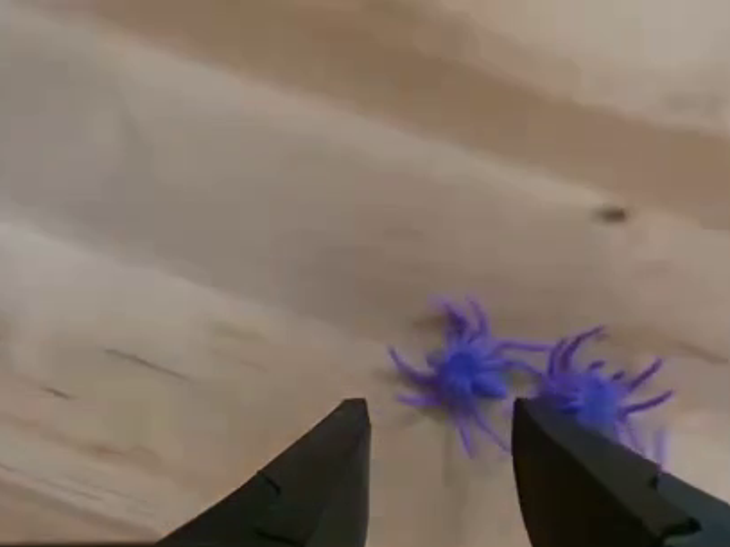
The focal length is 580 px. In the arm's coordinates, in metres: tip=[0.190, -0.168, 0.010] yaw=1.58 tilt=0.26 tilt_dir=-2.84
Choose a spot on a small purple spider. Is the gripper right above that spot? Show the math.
Small purple spider: at (469, 364)
Where the gripper would land: (449, 391)
Offset right in the image ≈ 0.004 m
Offset up in the image ≈ 0.007 m
Image right, in the arm's axes = (cos(yaw), sin(yaw)) = (cos(1.58), sin(1.58)) = (-0.009, 1.000)
Image up, in the arm's axes = (-sin(yaw), cos(yaw)) = (-1.000, -0.009)
Move = offset right × image right + offset up × image up = 0.004 × (-0.009, 1.000) + 0.007 × (-1.000, -0.009) = (-0.007, 0.004) m
Goal = tip + move = (0.190, -0.168) + (-0.007, 0.004) = (0.183, -0.164) m
Distance to move = √((-0.007)² + 0.004²) = 0.008 m
Lined up (within 0.02 m)? 0.008 < 0.02, so yes
